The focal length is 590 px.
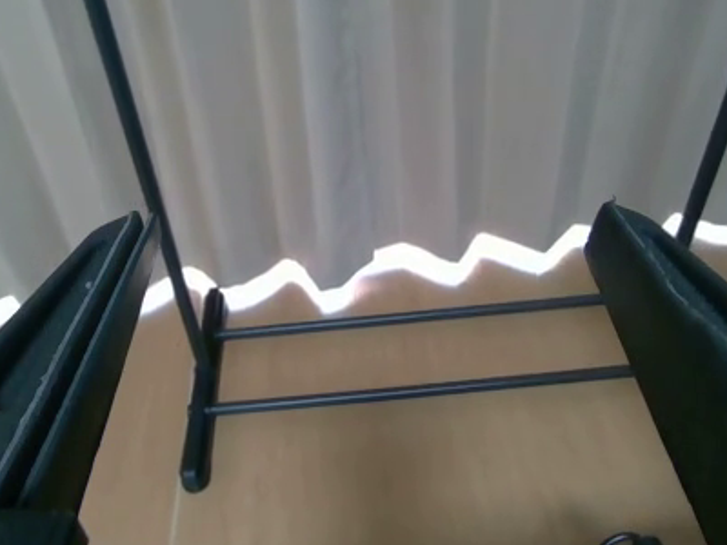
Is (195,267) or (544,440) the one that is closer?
(544,440)

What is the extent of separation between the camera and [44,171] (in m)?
0.971

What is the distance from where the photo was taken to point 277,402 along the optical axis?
3.114 feet

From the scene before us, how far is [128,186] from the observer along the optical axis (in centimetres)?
98.9

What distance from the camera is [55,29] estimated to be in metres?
0.796

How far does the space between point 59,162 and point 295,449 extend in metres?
0.611

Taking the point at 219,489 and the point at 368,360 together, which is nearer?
the point at 219,489

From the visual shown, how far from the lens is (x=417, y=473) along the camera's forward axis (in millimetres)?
873

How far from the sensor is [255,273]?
45.56 inches

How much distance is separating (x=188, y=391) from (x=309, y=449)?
24.1 cm

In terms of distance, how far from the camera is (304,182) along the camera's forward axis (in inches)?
39.56

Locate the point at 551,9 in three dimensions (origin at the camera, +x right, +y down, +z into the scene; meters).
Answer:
(0.283, -0.397, 0.897)

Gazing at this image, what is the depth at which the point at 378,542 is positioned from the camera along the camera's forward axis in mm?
801

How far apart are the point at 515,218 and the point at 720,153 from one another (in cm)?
40.1

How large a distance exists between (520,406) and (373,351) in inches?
10.15

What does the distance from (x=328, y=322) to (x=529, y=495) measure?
0.439 m

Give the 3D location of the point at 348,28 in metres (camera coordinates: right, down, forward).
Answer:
(-0.024, -0.362, 0.864)

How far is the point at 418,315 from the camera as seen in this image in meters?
1.089

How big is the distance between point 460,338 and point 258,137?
494 millimetres

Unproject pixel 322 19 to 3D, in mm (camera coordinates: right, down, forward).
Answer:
(-58, -359, 824)

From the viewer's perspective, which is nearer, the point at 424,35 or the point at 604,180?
the point at 424,35
